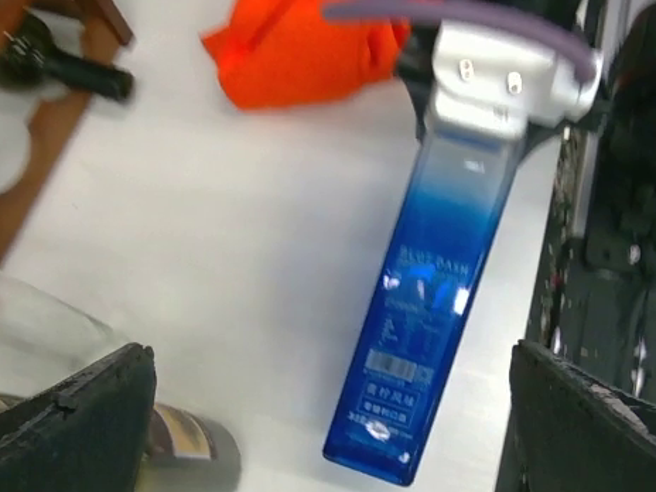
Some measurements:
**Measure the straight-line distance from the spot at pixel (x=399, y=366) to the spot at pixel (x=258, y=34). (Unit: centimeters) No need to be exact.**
30 cm

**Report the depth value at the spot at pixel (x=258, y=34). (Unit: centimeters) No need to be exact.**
51 cm

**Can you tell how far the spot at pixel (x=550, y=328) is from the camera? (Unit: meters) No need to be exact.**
0.46 m

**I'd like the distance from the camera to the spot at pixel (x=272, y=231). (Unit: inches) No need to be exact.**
20 in

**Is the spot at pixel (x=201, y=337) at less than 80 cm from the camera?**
yes

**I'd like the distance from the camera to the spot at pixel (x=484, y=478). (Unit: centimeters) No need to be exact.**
42 cm

